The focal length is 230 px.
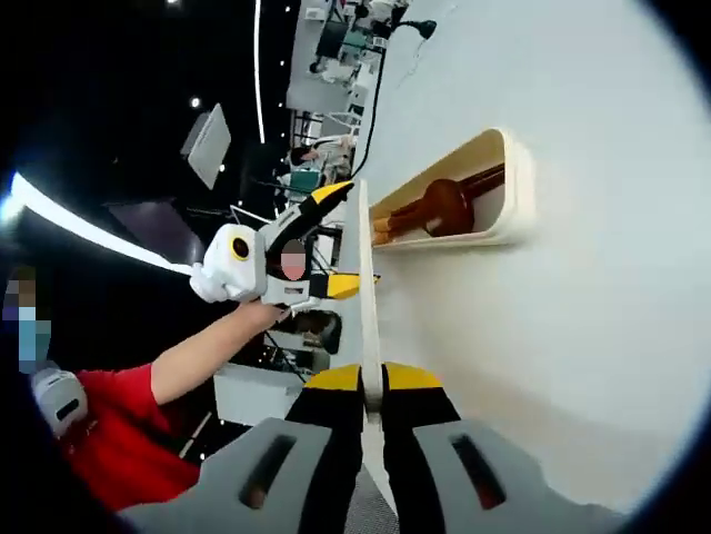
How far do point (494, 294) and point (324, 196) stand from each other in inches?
8.32

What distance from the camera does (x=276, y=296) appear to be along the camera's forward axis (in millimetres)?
243

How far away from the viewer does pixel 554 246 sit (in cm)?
7.6

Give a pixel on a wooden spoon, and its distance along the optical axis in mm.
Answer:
[447,204], 136 mm

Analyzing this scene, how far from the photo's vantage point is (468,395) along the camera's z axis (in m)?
0.11

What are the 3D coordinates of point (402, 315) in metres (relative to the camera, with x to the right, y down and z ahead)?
(0.035, 0.052, 0.216)

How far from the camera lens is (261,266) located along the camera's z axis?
246 mm

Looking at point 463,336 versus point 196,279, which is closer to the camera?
point 463,336

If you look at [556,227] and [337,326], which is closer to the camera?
[556,227]

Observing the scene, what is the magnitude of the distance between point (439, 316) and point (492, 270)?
5.8 centimetres

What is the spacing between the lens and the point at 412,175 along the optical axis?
0.23 m

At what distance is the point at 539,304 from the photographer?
8.1 cm

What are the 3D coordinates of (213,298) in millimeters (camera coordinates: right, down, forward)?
(-161, 41, 209)

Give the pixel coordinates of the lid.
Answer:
(363,278)

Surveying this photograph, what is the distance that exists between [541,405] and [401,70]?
48.2 centimetres

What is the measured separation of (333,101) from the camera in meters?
3.65

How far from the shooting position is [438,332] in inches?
6.10

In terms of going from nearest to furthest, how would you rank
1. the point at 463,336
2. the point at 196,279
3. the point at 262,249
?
the point at 463,336 < the point at 196,279 < the point at 262,249

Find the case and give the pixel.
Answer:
(506, 195)
